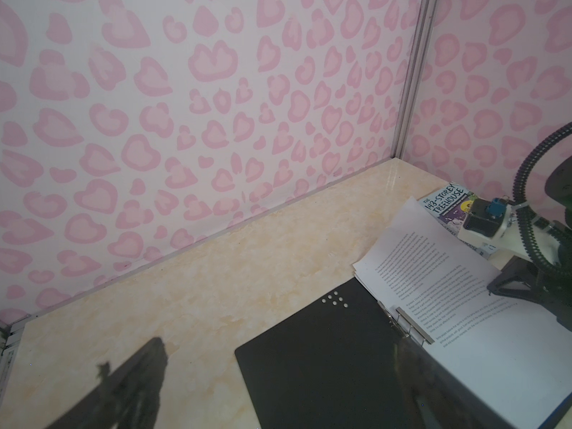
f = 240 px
The folder located at <316, 364> or the point at <195, 242>: which one is nearer the camera?
the folder located at <316, 364>
How far from the point at <484, 95> is the folder located at <316, 364>? Report lengths in mm. No need to be exact.
743 mm
Depth check: which is nearer the camera, the point at <147, 226> or the point at <345, 373>?
the point at <345, 373>
distance from camera to the point at <484, 95>? Report lengths in mm. No need to be exact.
644 mm
If I drew a straight line from the point at <119, 96> to the point at <195, 242>, how long would it be? Report lengths in mm. No need to be exact.
357 mm
What depth would a depth sensor at the camera report for the point at <119, 96>? Report lengths in mm. No need to be exact.
430 mm
Could you estimate how far the point at <228, 212> is from the camera? Report lengths in mm. No need to be exact.
664 mm
Quick check: how far is the point at <345, 373> from the point at <147, 226>? Report lengths in mm. No need to be exact.
507 mm
